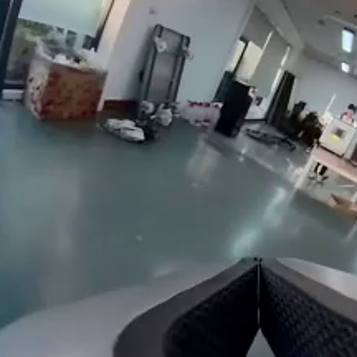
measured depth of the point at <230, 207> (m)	1.97
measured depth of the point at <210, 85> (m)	4.06
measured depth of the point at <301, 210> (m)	2.33
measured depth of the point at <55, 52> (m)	2.28
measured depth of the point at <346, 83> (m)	5.08
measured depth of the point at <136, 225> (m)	1.47
